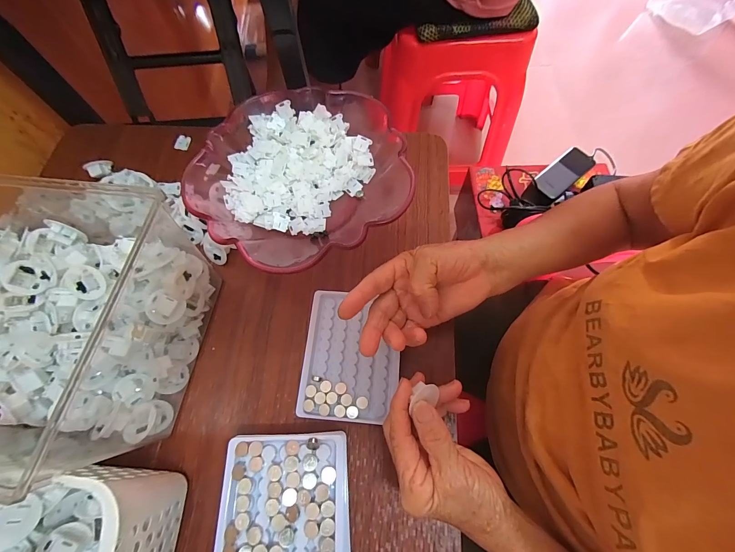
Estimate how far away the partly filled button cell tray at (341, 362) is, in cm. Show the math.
Edges: (345, 293), (345, 421)
Real size ~ 13.4 cm
Size in pixels = 421 - 293 = 128 px
Focal length ~ 310 px
Depth = focal length * real size / size in pixels = 310 * 13.4 / 128 = 32.5 cm
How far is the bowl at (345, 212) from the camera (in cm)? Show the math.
Edges: (182, 179), (414, 179)
Real size ~ 27.9 cm
Size in pixels = 414 - 182 = 232 px
Depth = focal length * real size / size in pixels = 310 * 27.9 / 232 = 37.3 cm
